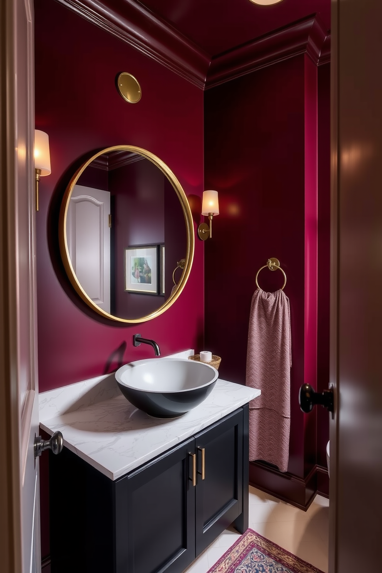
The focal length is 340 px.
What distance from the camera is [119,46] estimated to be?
1705 mm

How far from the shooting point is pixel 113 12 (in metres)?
1.62

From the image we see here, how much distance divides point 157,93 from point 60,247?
1095 millimetres

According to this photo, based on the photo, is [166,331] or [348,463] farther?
[166,331]

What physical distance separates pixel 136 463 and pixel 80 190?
3.76 feet

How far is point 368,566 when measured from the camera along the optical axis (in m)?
0.45

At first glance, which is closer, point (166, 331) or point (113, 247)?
point (113, 247)

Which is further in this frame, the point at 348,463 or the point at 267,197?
the point at 267,197

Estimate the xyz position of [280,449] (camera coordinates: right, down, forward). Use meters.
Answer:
(0.51, 0.93, 1.94)

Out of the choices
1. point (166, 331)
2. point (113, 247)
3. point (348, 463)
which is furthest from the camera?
point (166, 331)

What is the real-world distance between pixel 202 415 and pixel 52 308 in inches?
31.0

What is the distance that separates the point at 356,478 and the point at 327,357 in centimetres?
162

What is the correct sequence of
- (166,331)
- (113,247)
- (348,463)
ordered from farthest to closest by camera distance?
(166,331)
(113,247)
(348,463)

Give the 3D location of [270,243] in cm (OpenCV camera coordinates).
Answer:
(48, -26, 204)

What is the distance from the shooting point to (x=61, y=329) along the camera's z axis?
1.48 meters

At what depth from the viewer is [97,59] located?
161 cm

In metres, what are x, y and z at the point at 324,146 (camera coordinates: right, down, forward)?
(0.80, -0.83, 2.02)

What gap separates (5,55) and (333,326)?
0.74 meters

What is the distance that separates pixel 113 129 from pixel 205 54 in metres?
0.86

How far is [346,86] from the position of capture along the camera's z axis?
630 mm

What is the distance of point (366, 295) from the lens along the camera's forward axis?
1.62ft

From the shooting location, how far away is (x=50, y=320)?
1.44m

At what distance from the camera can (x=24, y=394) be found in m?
0.62
